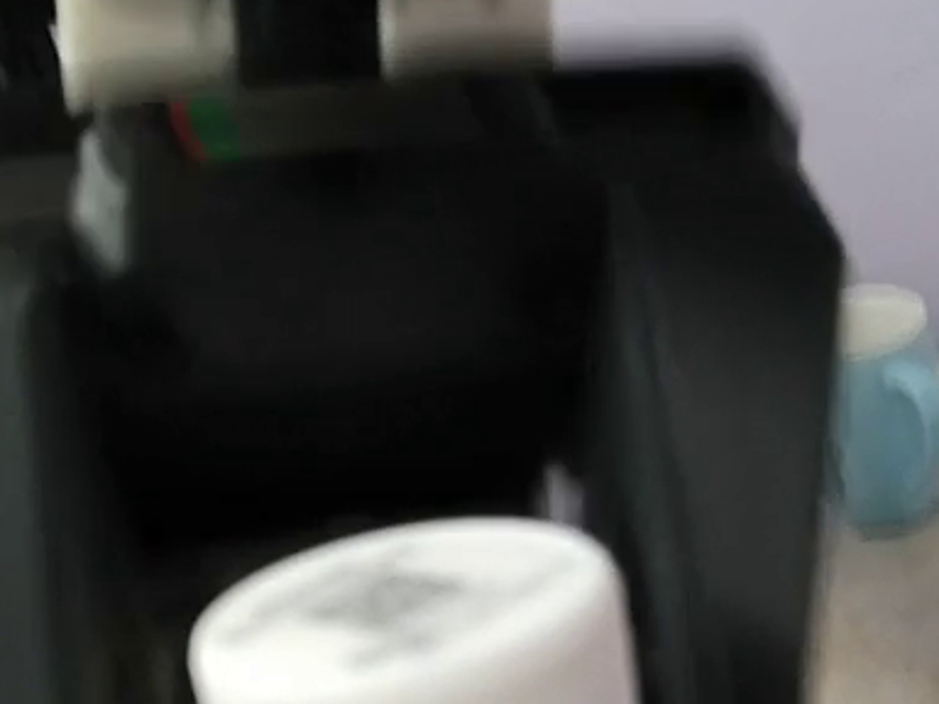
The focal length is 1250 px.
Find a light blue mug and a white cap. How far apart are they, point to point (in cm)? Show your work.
Light blue mug: pixel (896, 411), depth ≈ 61.4 cm
White cap: pixel (416, 693), depth ≈ 6.0 cm
Gap across the image ≈ 22.5 cm
Depth gap = 61.4 - 6.0 = 55.4 cm
Total distance = sqrt(gap across the image^2 + depth gap^2) = sqrt(22.5^2 + 55.4^2) = 59.8 cm
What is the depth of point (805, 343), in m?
0.107
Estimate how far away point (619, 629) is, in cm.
6.9
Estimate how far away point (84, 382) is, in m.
0.106
